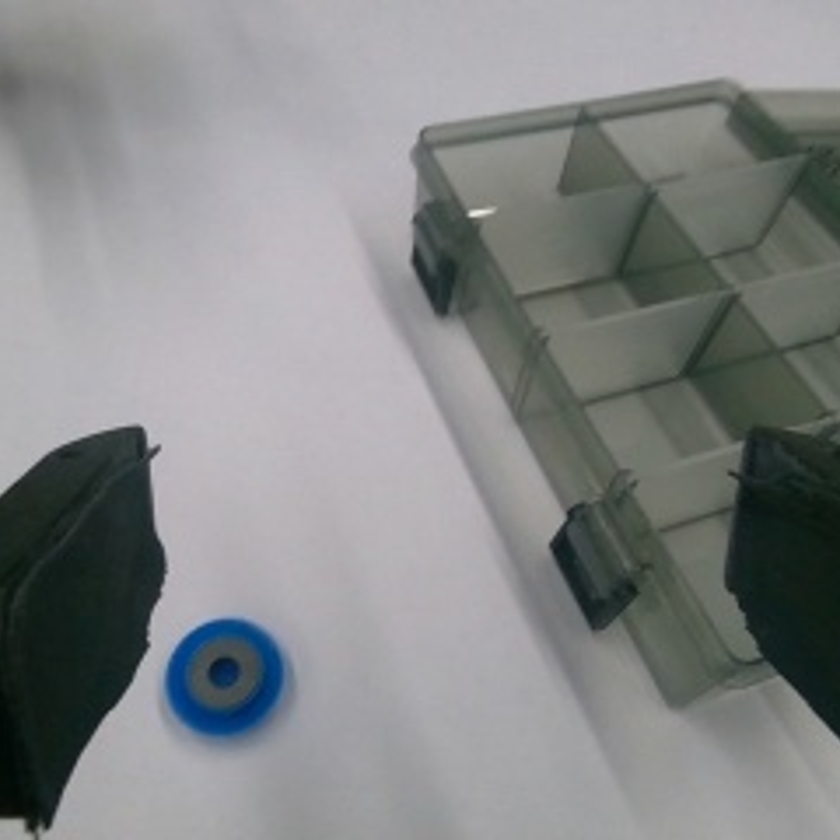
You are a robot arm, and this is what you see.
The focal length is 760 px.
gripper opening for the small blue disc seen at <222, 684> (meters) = 0.029
